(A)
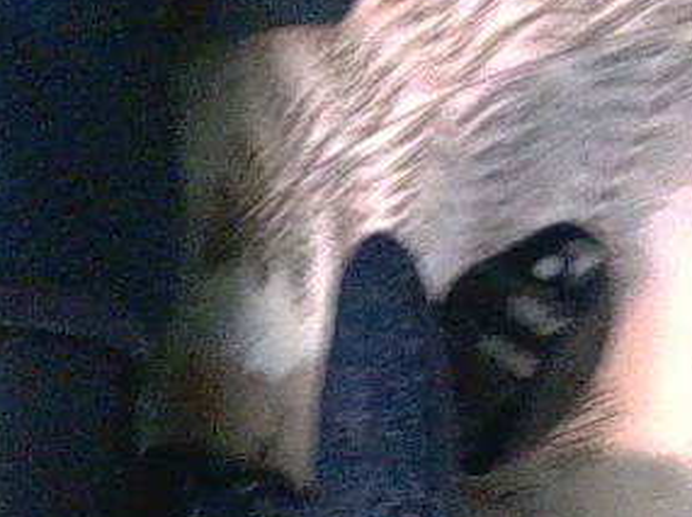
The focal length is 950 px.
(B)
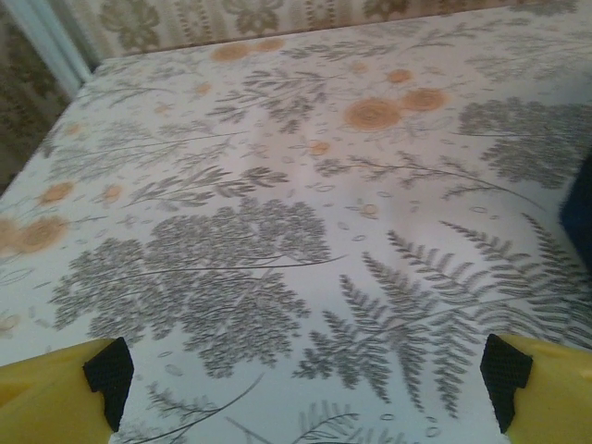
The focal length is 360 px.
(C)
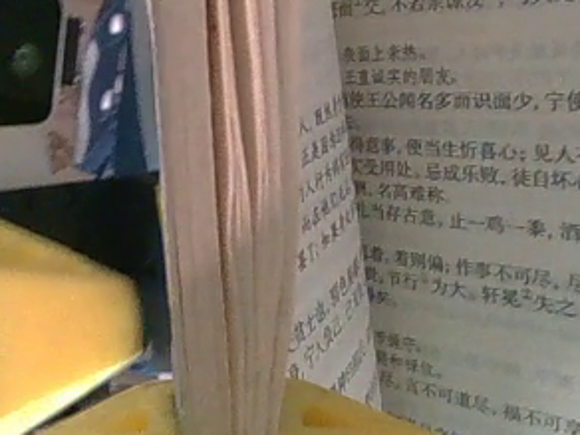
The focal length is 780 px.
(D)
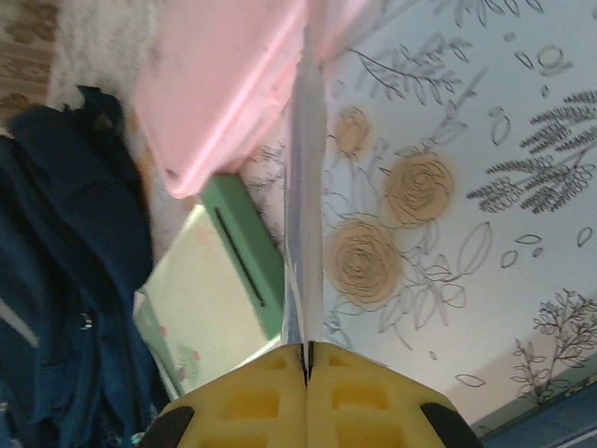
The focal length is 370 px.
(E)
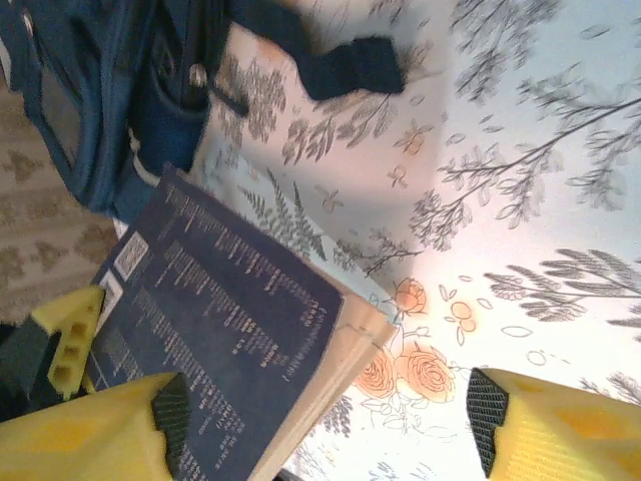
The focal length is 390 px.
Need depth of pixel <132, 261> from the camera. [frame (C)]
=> 0.241 m
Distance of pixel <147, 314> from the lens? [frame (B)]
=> 0.184 m
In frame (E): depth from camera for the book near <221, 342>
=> 0.176 m
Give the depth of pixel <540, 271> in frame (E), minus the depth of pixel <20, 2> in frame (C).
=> -0.075 m
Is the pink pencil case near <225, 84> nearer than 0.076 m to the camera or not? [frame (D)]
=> no
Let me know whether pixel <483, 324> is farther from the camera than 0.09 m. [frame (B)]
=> yes
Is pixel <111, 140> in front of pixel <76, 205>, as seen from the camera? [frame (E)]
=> yes
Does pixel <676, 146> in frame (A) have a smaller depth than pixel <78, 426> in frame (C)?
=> no
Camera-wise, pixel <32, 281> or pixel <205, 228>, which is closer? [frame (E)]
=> pixel <205, 228>
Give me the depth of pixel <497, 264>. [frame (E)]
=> 0.146 m
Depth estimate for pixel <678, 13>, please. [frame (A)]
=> 0.137 m
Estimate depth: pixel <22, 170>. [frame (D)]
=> 0.284 m
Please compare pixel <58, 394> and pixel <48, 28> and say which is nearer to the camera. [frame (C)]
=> pixel <58, 394>
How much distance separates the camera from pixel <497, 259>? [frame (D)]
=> 0.122 m
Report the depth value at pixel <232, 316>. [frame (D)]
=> 0.199 m
